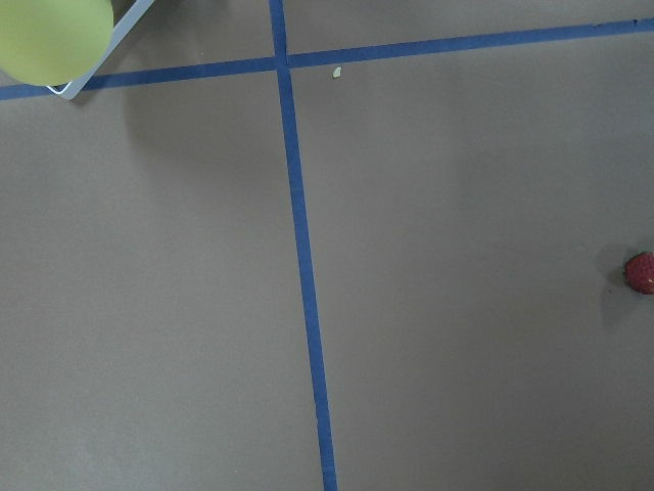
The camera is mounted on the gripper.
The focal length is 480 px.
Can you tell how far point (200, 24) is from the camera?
around 34.6 cm
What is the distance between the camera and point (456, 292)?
around 35.3 cm
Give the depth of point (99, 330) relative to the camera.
around 34.7 cm
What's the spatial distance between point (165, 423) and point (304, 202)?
around 19.2 cm
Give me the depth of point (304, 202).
around 34.9 cm
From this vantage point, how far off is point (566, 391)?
around 35.6 cm
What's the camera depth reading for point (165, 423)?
around 34.9 cm
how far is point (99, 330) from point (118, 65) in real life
around 19.3 cm
